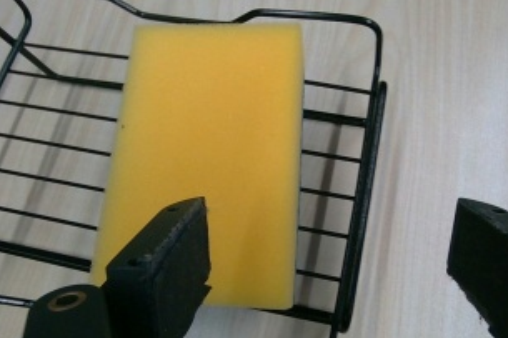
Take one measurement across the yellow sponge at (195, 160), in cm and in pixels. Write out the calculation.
Real size ≈ 6.9 cm
Endpoints: (114, 155), (298, 167)
Size in pixels = √((298 - 114)² + (167 - 155)²) = 184 px
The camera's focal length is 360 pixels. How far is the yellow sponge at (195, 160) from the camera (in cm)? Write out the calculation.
Depth = focal length × real size / size in pixels = 360 × 6.9 / 184 = 13.5 cm
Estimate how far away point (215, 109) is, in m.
0.14
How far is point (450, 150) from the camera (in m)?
0.20
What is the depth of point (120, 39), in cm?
22.5
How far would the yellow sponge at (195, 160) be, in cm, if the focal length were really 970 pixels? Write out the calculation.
Depth = focal length × real size / size in pixels = 970 × 6.9 / 184 = 36.4 cm
